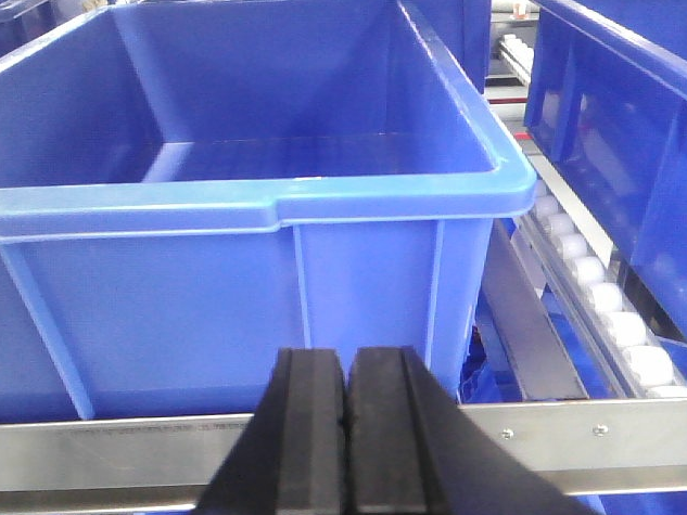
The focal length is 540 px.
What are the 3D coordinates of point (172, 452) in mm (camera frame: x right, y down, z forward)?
(-97, 110, 307)

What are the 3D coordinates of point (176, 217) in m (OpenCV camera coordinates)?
(-0.072, -0.017, 0.232)

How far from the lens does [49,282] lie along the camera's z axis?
255 millimetres

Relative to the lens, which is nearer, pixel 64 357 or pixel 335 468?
pixel 335 468

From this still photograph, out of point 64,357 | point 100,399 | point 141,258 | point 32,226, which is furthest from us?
point 100,399

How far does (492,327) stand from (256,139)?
0.427 m

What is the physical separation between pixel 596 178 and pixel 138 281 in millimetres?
430

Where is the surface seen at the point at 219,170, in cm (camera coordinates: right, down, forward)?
(-14.6, -10.2, 62.8)

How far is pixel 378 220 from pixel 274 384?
14.9 centimetres

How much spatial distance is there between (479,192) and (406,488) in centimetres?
17.8

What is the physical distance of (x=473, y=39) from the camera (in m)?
0.681

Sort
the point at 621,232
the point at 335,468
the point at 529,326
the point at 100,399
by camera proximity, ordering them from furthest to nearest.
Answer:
the point at 621,232
the point at 529,326
the point at 100,399
the point at 335,468

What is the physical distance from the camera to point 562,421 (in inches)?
12.79

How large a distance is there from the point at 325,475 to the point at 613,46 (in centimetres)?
46.1

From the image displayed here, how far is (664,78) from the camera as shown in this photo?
1.189ft

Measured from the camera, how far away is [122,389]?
1.005ft

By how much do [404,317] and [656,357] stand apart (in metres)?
0.219

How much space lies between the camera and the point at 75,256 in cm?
24.6

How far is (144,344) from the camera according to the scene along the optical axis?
0.937ft

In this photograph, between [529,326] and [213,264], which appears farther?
[529,326]

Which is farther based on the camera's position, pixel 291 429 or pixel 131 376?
pixel 131 376

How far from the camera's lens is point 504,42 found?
111.9 cm

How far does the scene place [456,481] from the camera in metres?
0.071
